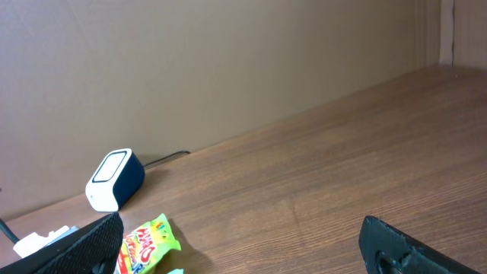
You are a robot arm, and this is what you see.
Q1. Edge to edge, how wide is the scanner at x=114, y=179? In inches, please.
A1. 5.4in

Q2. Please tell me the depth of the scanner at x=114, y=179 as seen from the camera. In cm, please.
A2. 50.5cm

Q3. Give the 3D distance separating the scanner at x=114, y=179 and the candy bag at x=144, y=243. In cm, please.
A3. 21.2cm

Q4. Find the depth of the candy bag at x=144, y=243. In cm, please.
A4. 34.6cm

